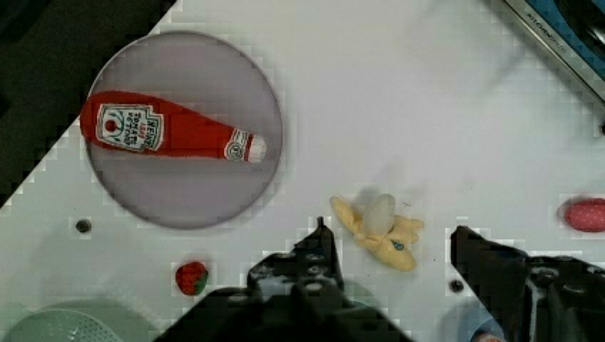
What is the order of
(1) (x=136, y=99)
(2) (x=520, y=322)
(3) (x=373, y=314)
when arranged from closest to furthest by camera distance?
(3) (x=373, y=314)
(2) (x=520, y=322)
(1) (x=136, y=99)

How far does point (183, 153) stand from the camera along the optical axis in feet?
1.75

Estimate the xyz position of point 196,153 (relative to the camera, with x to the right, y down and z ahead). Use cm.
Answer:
(-13.6, -1.7, 53.6)

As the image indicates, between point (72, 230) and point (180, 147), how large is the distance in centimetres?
19.1

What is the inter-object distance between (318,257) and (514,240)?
506 millimetres

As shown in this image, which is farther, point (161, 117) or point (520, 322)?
point (161, 117)

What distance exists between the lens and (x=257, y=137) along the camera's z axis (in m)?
0.55

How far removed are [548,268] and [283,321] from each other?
0.259 ft

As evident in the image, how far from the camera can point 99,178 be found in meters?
0.56

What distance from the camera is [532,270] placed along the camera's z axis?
12.6 centimetres

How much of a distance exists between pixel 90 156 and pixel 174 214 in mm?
130

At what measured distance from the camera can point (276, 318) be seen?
0.10m

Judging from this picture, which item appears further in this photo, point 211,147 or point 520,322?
point 211,147

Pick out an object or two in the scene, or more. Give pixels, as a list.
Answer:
- plate [186, 193]
- banana [378, 230]
- table [400, 107]

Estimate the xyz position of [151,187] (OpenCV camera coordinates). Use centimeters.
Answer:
(-20.2, 2.6, 57.2)

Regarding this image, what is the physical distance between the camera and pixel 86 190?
57.8cm

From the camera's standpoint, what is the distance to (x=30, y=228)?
576 millimetres

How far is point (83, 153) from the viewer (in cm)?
57.3
